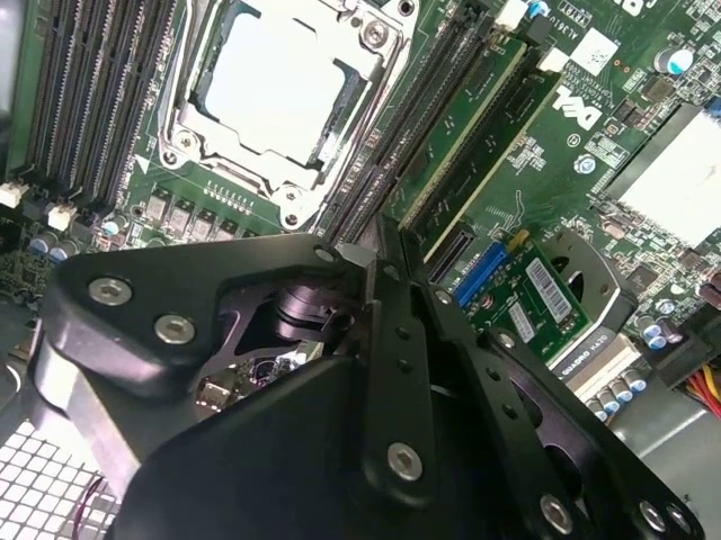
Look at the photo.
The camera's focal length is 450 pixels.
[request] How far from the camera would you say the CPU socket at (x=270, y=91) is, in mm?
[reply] 163 mm
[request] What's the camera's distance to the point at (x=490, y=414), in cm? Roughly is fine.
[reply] 8 cm
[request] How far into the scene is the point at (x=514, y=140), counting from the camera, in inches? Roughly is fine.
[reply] 6 in
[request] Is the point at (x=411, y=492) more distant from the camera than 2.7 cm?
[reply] yep
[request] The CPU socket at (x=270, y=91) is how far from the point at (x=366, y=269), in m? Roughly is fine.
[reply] 0.08 m
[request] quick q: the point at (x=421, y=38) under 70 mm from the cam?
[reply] nope
